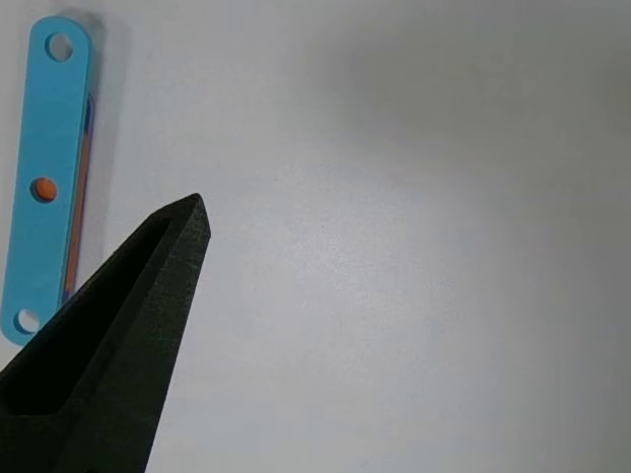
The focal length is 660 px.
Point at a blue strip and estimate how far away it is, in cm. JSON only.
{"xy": [56, 93], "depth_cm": 22.7}
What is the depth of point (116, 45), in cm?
23.4
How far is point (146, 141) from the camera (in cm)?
24.2
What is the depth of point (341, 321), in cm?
25.6
